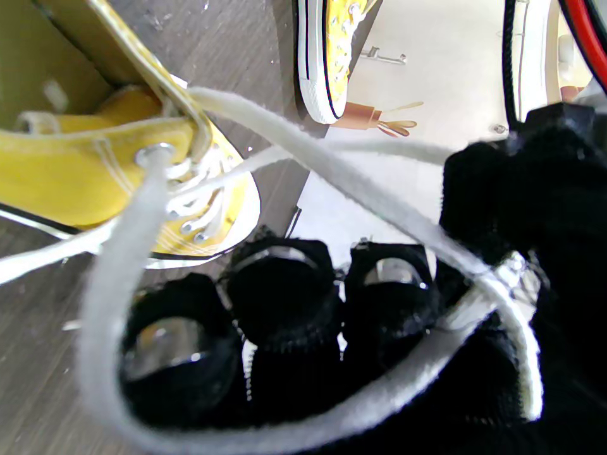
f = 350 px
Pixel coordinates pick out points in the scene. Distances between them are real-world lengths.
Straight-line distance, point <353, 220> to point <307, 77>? Around 22.0 cm.
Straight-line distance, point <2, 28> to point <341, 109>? Around 38.5 cm.
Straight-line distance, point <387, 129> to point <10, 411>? Around 55.6 cm.
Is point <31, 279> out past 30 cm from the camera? No.
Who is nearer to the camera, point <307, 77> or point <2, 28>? Point <2, 28>.
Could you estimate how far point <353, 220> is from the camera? Around 52.1 cm.
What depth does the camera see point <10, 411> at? Around 16.6 cm.
